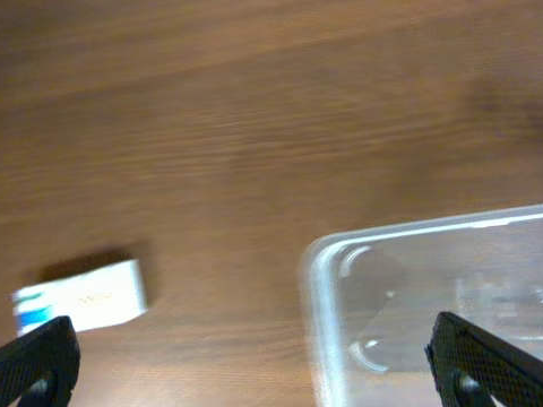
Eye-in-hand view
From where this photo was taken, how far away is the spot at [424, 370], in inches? about 11.6 in
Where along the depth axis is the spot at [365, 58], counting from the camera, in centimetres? about 31.8 cm
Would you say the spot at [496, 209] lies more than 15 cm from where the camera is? yep
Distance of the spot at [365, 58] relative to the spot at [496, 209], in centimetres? about 16.2 cm
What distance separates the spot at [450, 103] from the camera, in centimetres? about 30.2 cm
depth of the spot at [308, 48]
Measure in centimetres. about 32.9 cm
